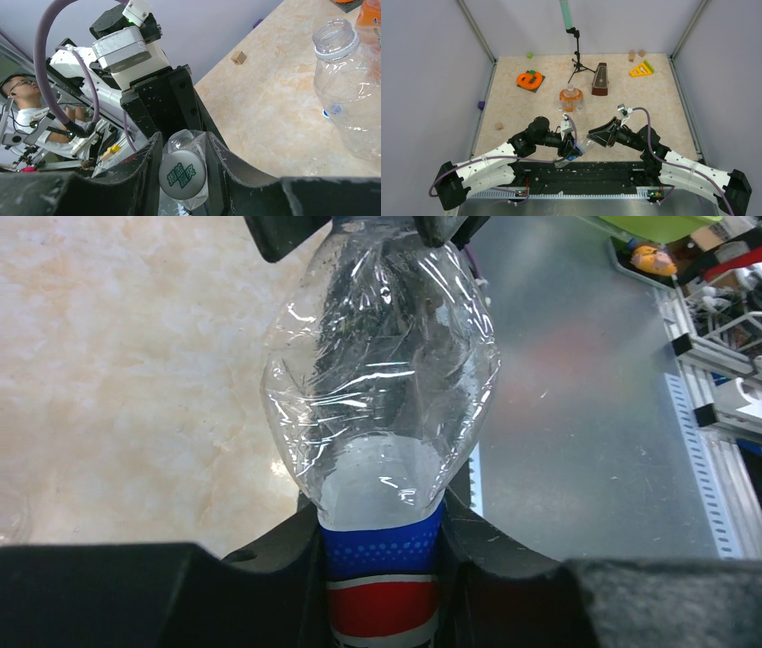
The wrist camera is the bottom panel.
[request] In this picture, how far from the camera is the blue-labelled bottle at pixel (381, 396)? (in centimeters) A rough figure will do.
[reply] 9 centimeters
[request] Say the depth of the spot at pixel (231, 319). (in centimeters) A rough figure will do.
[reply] 34 centimeters
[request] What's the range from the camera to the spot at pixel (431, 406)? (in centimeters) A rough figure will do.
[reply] 9 centimeters
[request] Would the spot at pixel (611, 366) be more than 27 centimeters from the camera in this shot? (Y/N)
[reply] Y
